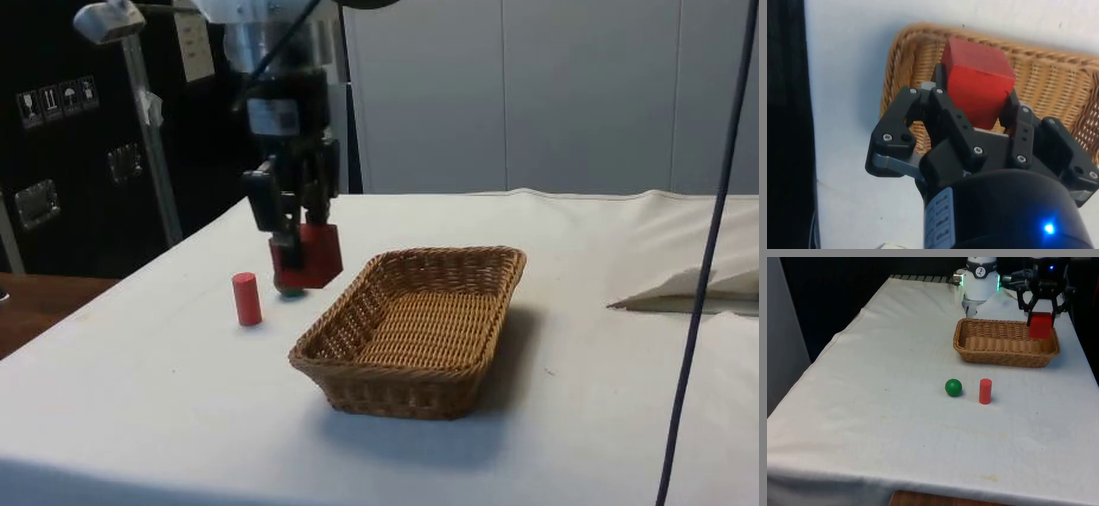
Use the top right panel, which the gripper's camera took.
Between the surface at [964, 103] and the surface at [1001, 197], the greater distance from the camera belongs to the surface at [964, 103].
Measured from the camera, the closer of the cube at [977, 83] and the surface at [888, 116] is the surface at [888, 116].
Depth-wise, of the surface at [787, 49] and the surface at [889, 157], the nearer is the surface at [889, 157].
Measured in 3D, the distance from the surface at [1001, 197] to the cube at [977, 83] is 4.3in.
As far as I can tell, the surface at [801, 158] is 54.7in from the camera.
